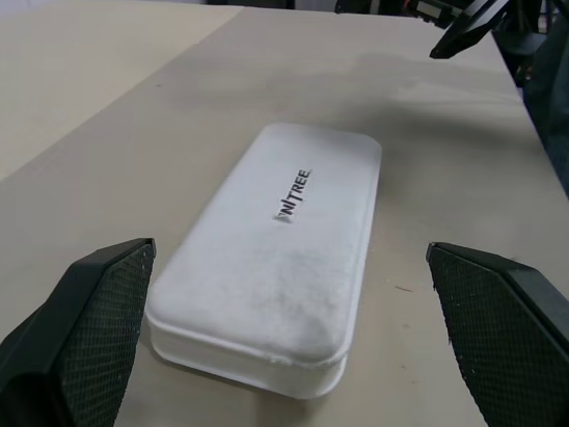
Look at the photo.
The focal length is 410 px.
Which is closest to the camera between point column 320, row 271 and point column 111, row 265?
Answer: Point column 111, row 265
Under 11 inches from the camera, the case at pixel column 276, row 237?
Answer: Yes
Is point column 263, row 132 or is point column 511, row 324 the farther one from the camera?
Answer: Point column 263, row 132
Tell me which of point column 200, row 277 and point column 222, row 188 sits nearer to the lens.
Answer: Point column 200, row 277
